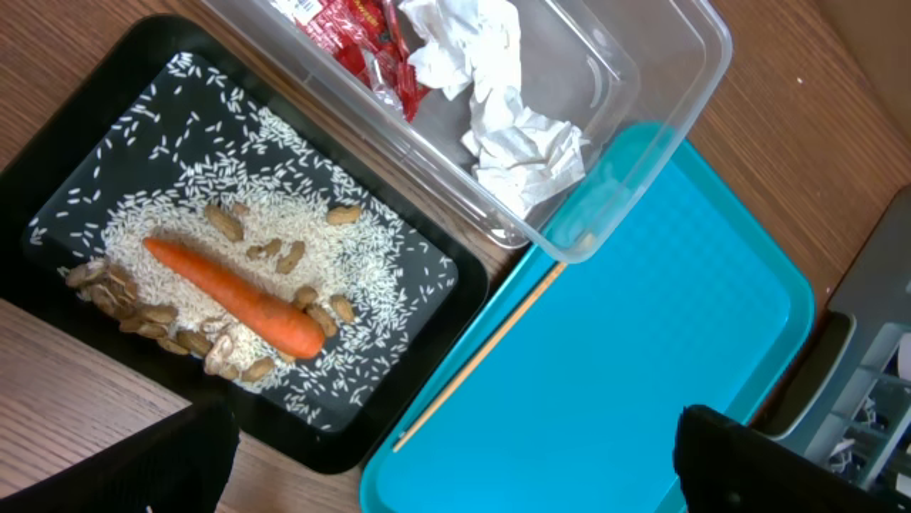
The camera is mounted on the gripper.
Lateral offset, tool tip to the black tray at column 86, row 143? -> left: 22.9 centimetres
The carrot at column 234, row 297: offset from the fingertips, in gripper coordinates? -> left: 14.5 centimetres / down: 8.3 centimetres / forward: 18.7 centimetres
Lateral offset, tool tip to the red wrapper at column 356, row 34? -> left: 6.7 centimetres
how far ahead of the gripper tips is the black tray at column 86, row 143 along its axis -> about 21.3 centimetres
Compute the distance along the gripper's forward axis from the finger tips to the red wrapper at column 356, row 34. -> about 26.7 centimetres
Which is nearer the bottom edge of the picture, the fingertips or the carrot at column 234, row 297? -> the fingertips
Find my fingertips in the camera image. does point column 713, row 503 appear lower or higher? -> lower
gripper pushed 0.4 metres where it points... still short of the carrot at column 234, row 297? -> no
